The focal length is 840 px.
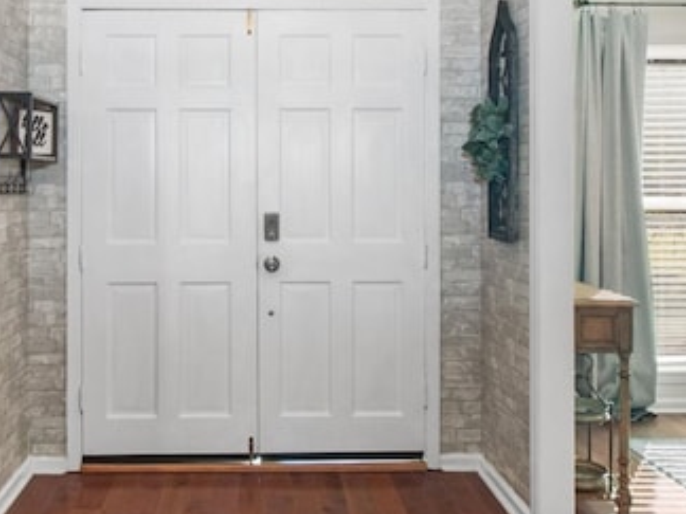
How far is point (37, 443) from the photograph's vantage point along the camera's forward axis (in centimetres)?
387

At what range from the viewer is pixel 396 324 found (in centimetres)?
403

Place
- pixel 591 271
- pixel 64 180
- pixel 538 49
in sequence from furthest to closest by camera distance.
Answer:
pixel 591 271, pixel 64 180, pixel 538 49

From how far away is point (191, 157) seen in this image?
3916 mm

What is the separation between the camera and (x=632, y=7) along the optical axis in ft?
16.7

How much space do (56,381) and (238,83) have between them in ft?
5.39

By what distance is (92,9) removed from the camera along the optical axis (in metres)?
3.83

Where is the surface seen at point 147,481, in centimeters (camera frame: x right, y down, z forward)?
(-89, 102, 378)

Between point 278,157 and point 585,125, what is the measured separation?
80.1 inches

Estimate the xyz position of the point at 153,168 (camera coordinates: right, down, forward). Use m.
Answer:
(-0.89, -0.42, 3.89)

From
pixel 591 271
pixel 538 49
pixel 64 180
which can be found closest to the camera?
pixel 538 49

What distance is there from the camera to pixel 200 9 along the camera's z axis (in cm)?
389

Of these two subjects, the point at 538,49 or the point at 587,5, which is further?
the point at 587,5

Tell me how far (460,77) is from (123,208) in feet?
5.61

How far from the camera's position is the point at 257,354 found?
3.98m

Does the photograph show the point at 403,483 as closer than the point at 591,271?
Yes

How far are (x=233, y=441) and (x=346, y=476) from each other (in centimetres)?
56

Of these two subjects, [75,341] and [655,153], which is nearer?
[75,341]

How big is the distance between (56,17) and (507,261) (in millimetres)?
2334

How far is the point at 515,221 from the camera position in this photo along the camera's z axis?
3.47m

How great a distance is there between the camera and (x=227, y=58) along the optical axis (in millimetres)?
3909

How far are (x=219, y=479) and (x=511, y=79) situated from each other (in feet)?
7.14

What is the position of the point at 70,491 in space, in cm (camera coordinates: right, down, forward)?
(-120, 103, 365)
